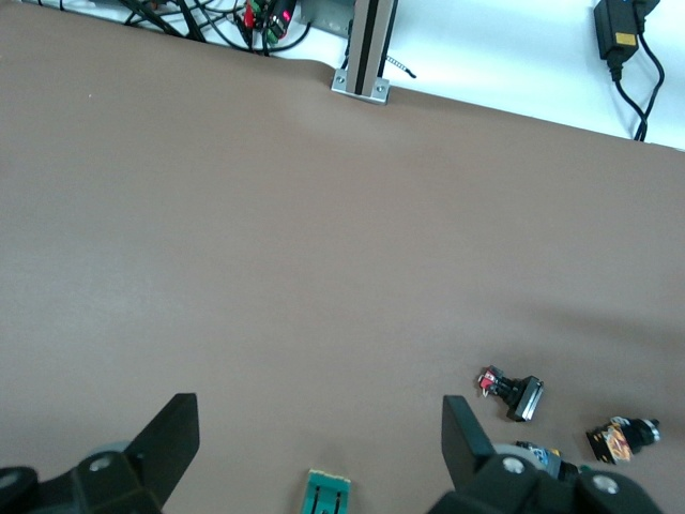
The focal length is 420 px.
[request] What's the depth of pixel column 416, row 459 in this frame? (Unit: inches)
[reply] 18.3
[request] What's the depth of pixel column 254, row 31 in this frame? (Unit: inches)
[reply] 24.4
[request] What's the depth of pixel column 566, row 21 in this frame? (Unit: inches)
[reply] 27.8
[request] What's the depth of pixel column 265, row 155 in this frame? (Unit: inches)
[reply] 22.1
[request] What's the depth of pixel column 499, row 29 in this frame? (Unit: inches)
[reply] 27.0
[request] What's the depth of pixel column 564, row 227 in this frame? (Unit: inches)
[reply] 22.5
